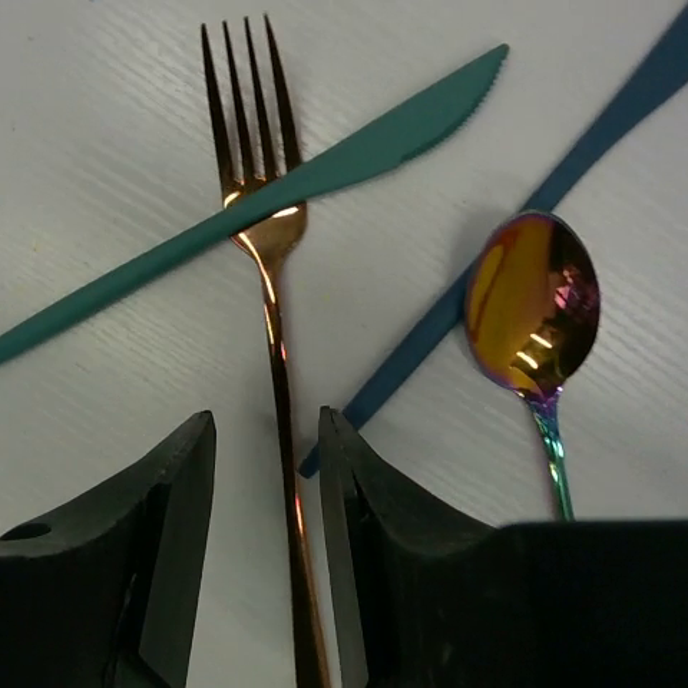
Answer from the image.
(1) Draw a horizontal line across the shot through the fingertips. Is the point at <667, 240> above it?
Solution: yes
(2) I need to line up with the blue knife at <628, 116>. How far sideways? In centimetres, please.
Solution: 9.5 cm right
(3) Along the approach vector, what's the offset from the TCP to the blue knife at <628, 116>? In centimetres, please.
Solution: 5.9 cm
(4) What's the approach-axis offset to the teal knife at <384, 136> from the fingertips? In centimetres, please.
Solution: 6.1 cm
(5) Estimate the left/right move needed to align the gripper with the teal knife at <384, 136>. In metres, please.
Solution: 0.032 m right
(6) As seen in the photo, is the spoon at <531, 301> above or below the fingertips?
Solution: above
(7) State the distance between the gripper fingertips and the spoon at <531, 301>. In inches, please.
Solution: 2.9 in
